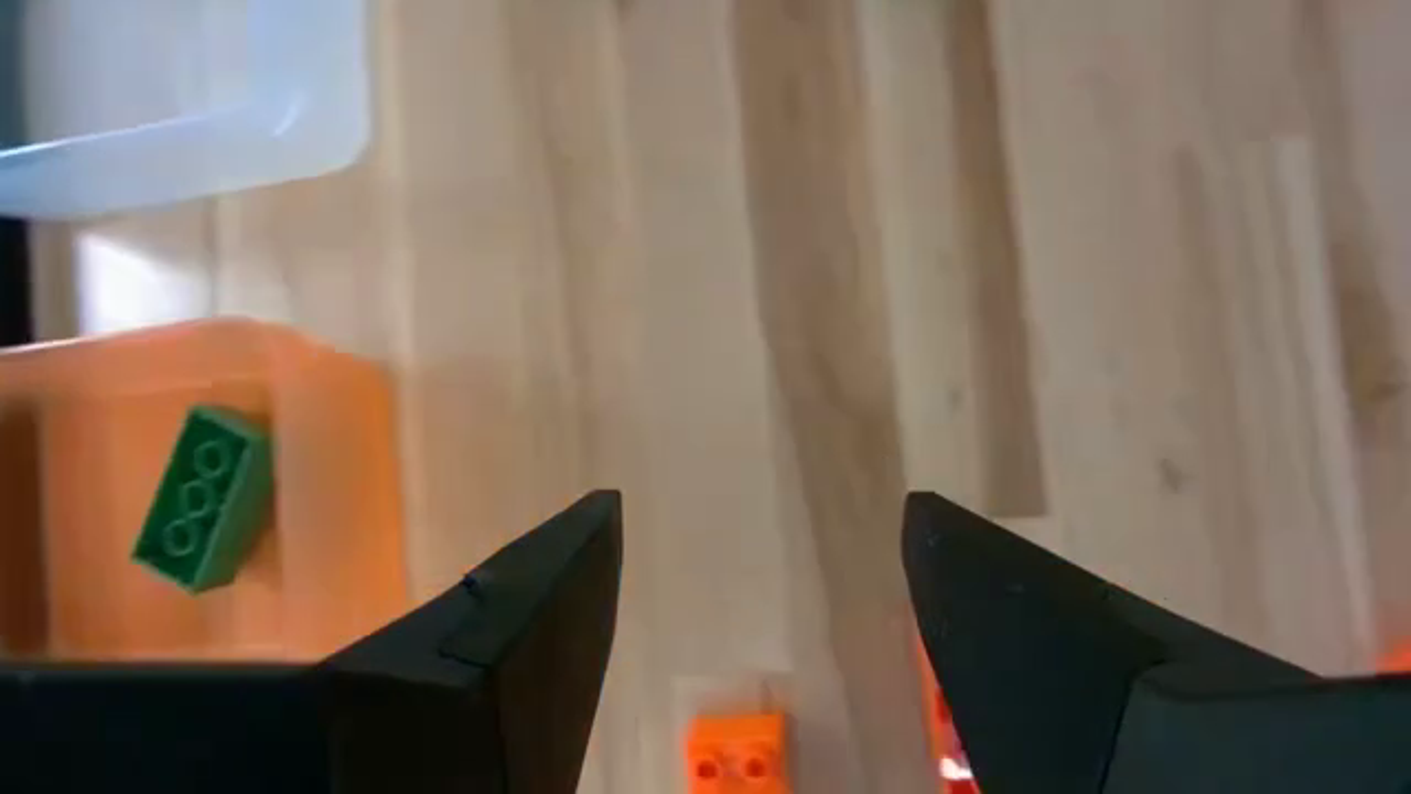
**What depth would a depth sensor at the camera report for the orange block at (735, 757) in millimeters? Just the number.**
228

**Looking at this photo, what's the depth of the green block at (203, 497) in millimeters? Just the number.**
264

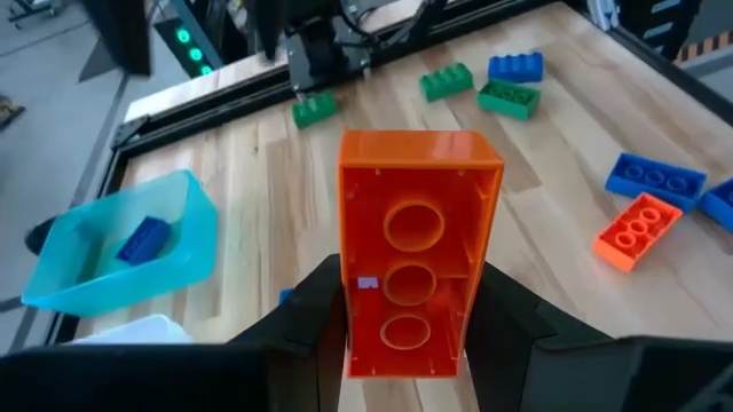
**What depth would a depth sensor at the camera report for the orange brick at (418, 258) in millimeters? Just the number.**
86

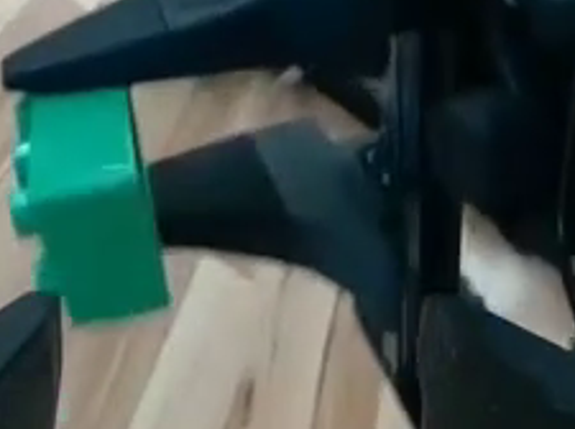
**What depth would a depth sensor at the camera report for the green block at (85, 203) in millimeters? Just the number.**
137

